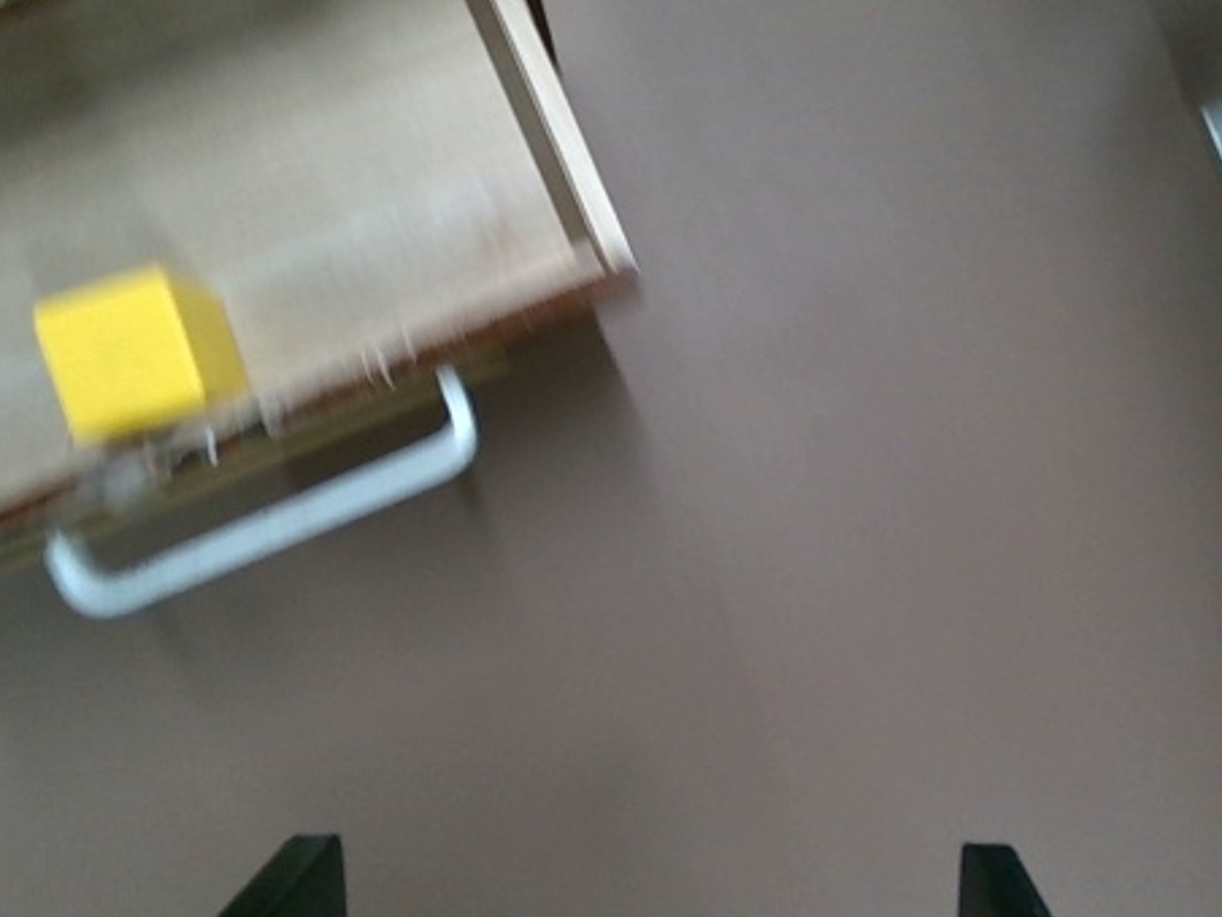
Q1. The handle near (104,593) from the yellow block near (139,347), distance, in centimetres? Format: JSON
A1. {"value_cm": 9.3}

